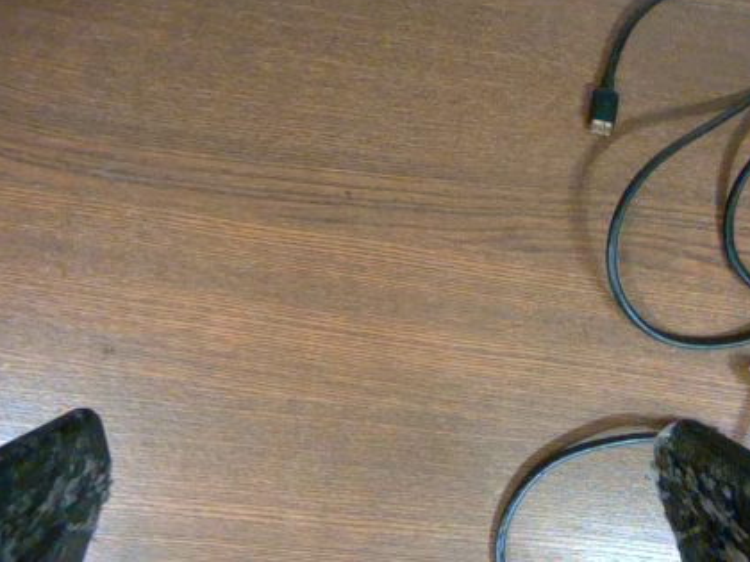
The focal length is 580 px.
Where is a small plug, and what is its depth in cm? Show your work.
Position in the image: (604, 97)
Opposite edges: (597, 134), (607, 89)
Size in pixels = sqrt((607 - 597)^2 + (134 - 89)^2) = 46 px
True size: about 2.8 cm
Distance = focal length * true size / size in pixels = 580 * 2.8 / 46 = 35.3 cm
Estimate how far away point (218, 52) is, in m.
0.342
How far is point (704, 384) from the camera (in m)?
0.344
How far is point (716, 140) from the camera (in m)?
0.356
